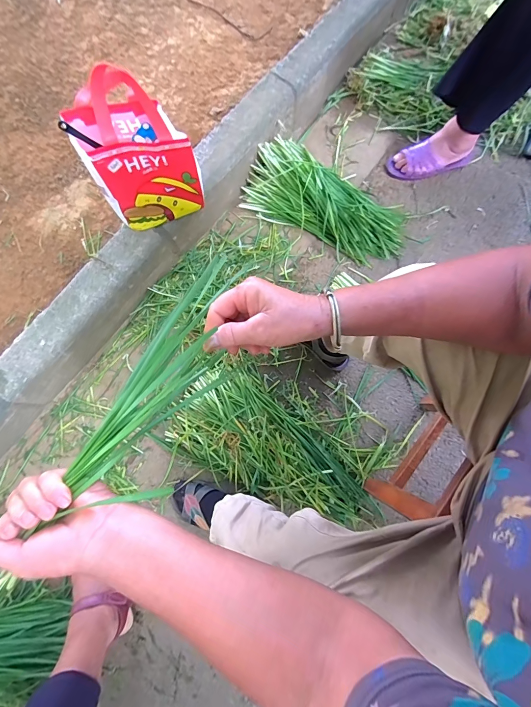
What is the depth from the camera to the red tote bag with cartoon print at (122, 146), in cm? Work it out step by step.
Edges: (93, 67), (189, 215)
Physical span across the line of sight ≈ 35.2 cm
Apparent span = √((189 - 93)² + (215 - 67)²) = 176 px
Focal length ≈ 320 px
Distance from the camera = focal length × physical span / apparent span = 320 × 35.2 / 176 = 64.0 cm
